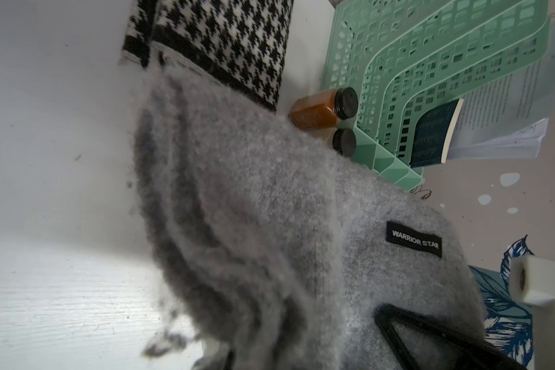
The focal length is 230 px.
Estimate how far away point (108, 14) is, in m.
0.238
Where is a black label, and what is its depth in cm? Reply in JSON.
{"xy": [413, 238], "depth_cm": 20.0}
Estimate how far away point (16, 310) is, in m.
0.211
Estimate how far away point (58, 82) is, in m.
0.218
